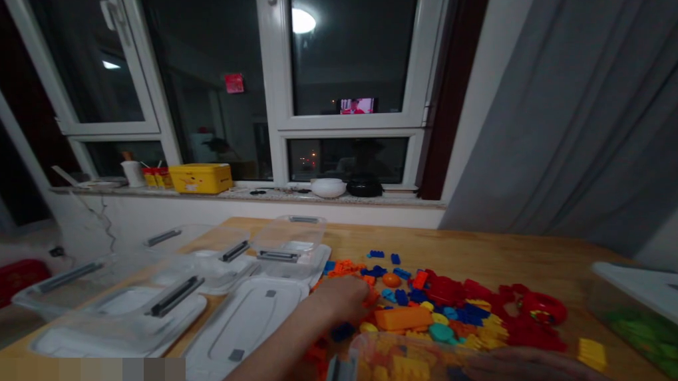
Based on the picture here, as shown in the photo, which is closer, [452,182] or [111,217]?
[452,182]

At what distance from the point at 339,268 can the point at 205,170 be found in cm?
72.5

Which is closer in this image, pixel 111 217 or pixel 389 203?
pixel 389 203

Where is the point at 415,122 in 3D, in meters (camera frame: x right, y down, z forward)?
(0.281, -0.338, 0.847)

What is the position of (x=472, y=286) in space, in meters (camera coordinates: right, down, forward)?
(0.294, 0.288, 0.509)

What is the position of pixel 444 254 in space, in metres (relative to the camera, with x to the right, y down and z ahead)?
(0.319, 0.263, 0.689)

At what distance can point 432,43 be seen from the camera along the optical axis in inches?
29.84

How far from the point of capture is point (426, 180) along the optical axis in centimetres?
82.1

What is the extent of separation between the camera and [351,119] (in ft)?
2.79

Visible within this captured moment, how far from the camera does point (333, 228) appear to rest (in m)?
0.84

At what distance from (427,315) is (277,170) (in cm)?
83.5

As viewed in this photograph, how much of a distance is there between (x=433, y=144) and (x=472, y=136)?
106 mm

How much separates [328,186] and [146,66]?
3.373 ft

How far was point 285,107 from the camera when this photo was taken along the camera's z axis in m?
0.85

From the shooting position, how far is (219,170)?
0.86 meters

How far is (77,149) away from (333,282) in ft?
5.25

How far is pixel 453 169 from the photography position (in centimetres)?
77.8

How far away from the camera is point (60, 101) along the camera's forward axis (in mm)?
938

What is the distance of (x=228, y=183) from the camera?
3.073 ft

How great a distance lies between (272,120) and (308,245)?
0.69 meters
